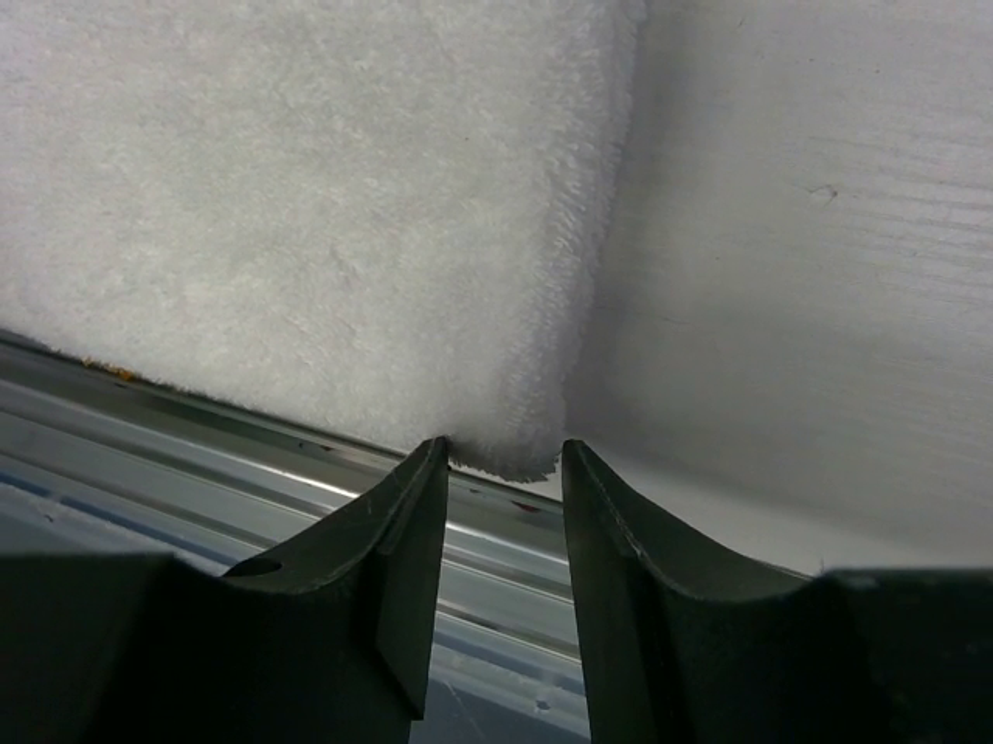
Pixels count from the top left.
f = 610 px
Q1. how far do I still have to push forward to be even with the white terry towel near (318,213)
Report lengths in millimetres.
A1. 24

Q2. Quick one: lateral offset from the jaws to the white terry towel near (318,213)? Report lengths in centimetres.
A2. 4 to the left

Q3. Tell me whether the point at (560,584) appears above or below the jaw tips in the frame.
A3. below

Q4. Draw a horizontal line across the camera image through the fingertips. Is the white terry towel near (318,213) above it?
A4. yes

